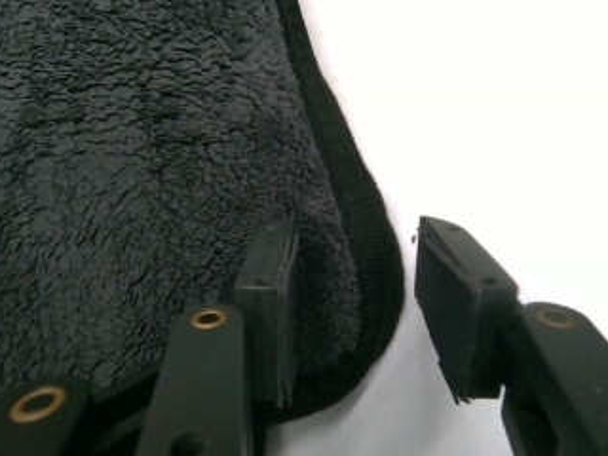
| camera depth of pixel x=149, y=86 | 10.2 cm |
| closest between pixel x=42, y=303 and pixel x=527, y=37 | pixel x=42, y=303 |
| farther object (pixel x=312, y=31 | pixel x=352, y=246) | pixel x=312, y=31 |
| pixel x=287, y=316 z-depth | 7.6 cm |
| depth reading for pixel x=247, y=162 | 9.9 cm |
